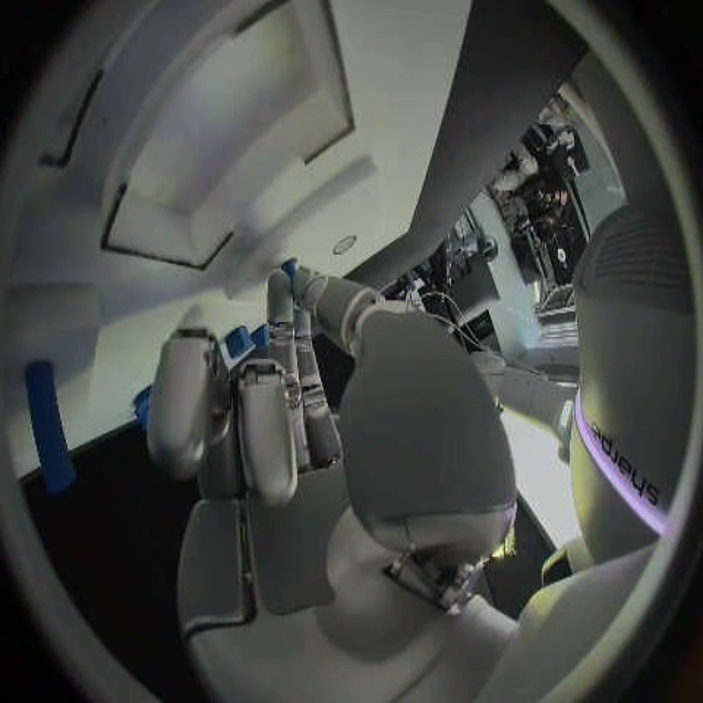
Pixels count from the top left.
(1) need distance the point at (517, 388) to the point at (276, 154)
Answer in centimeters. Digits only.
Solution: 54.1
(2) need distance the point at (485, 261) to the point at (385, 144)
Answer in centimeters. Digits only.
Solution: 163.0
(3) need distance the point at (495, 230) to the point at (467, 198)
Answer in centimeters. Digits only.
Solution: 295.8
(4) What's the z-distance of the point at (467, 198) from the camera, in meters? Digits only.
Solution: 0.235
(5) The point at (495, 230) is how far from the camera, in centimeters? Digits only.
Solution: 212.3
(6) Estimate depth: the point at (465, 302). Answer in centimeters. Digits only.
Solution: 134.1
